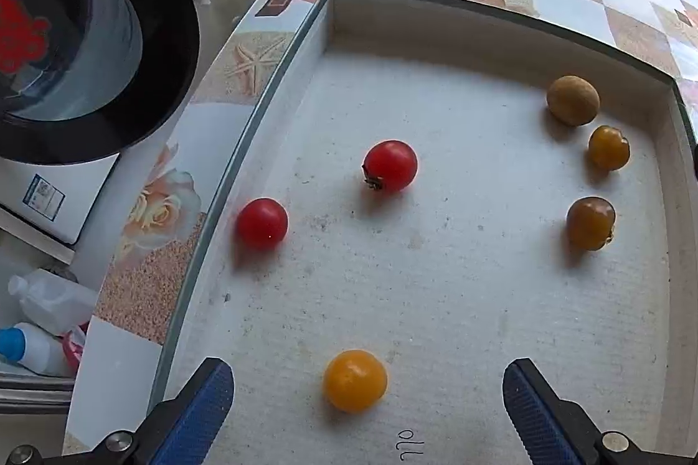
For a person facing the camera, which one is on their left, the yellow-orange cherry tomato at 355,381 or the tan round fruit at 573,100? the tan round fruit
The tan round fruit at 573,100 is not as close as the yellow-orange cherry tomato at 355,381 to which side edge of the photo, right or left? left
